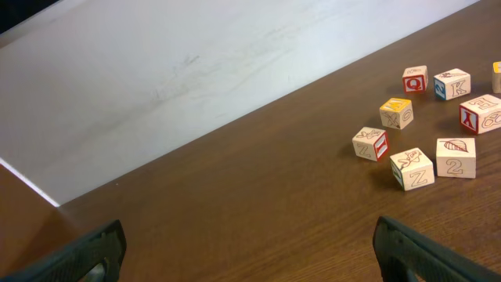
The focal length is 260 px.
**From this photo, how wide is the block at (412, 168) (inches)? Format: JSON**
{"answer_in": 1.6}

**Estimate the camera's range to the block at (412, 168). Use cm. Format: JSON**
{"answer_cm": 26.1}

